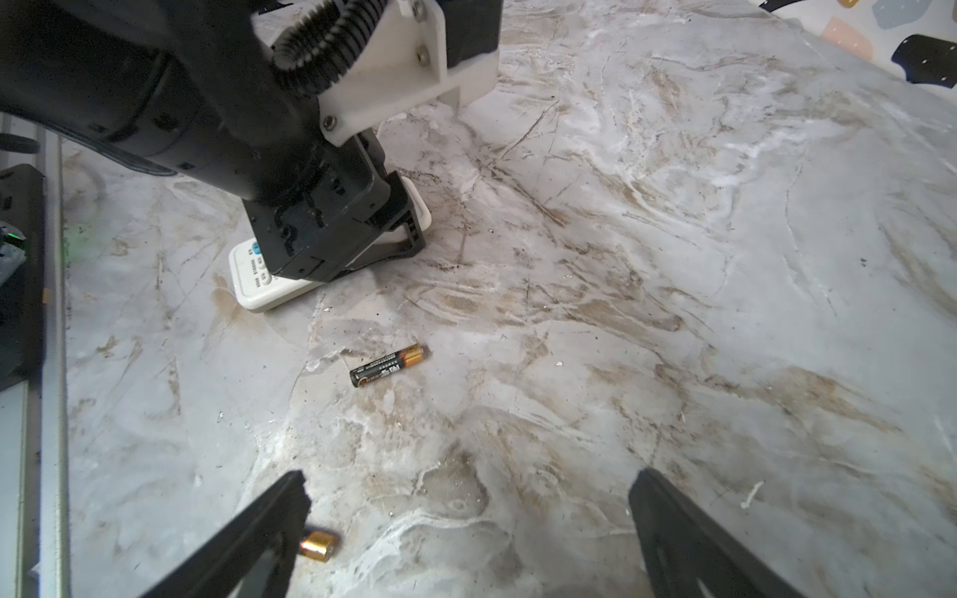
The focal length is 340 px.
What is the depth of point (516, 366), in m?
0.204
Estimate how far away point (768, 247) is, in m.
0.238
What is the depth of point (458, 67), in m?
0.151
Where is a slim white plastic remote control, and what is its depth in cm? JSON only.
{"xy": [264, 291], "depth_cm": 21.1}
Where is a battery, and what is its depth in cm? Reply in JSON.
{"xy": [410, 356], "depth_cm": 20.1}
